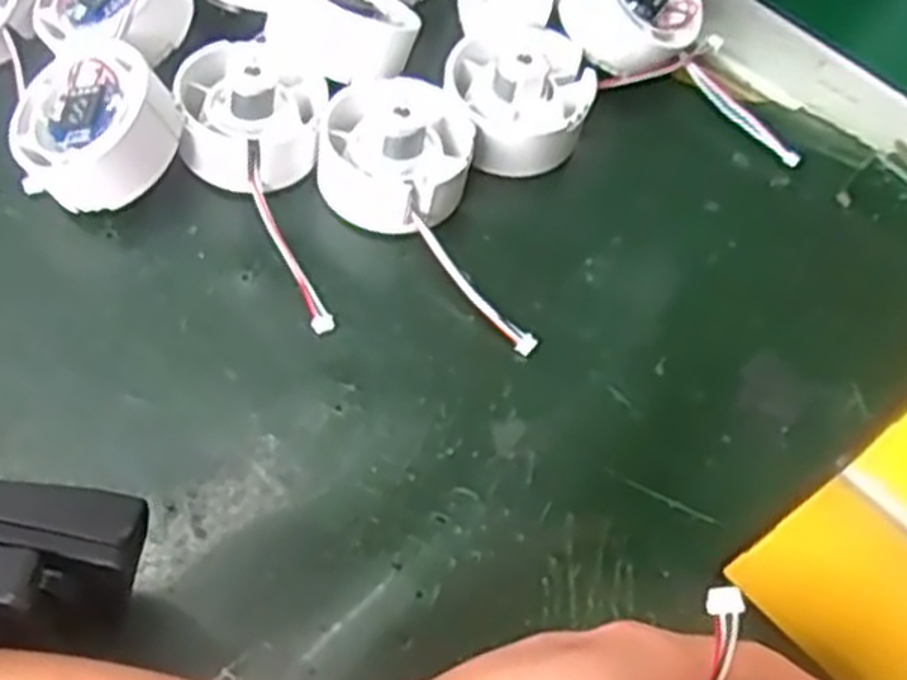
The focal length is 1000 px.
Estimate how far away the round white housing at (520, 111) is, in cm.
37.6
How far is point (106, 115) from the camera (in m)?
0.332
